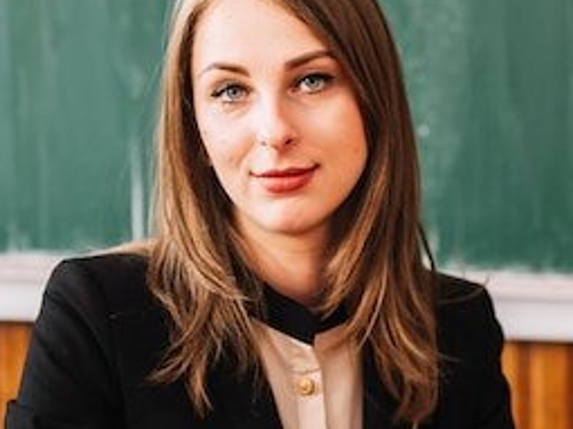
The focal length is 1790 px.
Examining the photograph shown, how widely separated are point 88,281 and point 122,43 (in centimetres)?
134

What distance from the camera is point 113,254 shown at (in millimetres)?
2135

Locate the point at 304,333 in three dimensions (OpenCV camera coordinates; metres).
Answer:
(0.02, 0.14, 2.07)

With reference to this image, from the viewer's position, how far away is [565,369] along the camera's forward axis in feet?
10.6

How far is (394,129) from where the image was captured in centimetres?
214

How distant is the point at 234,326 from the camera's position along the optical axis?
203 centimetres

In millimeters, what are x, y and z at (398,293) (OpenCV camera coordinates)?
(134, 94, 2159)

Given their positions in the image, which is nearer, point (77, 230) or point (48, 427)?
point (48, 427)

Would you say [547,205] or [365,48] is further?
[547,205]

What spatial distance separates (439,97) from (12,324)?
887 mm

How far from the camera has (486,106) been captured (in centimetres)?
327

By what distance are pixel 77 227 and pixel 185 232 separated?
1246mm

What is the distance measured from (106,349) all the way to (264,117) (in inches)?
12.4

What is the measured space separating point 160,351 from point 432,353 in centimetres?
33

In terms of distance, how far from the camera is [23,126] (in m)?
3.34

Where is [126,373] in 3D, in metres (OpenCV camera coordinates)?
(-0.18, 0.18, 2.01)

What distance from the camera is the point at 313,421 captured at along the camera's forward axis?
6.72 ft

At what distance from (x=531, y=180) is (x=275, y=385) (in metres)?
1.32

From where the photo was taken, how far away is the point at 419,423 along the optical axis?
209cm

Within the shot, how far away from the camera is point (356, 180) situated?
2.14 metres

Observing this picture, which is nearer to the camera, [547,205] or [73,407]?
[73,407]
